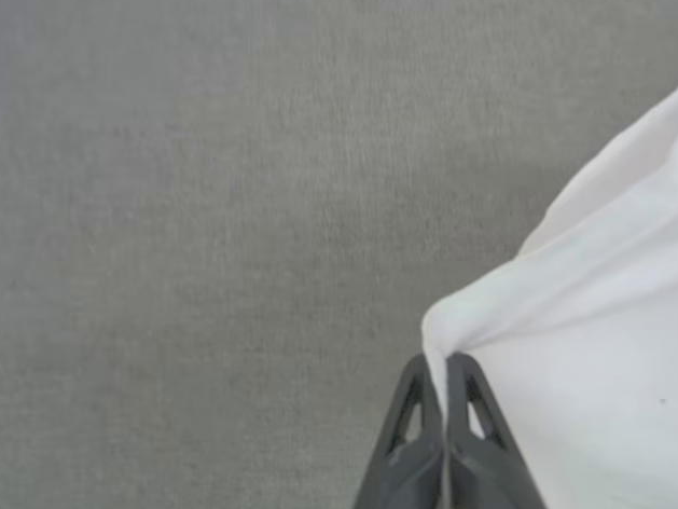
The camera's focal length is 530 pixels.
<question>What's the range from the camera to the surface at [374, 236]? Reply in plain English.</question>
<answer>The surface at [374, 236] has a depth from the camera of 25.6 cm.</answer>
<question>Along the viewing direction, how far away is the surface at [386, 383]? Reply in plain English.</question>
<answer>The distance between the lens and the surface at [386, 383] is 23.2 cm.</answer>
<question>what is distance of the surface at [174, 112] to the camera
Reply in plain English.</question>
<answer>In camera coordinates, the surface at [174, 112] has a depth of 29.7 cm.</answer>
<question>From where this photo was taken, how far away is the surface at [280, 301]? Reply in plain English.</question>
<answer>The z-distance from the camera to the surface at [280, 301] is 25.2 cm.</answer>
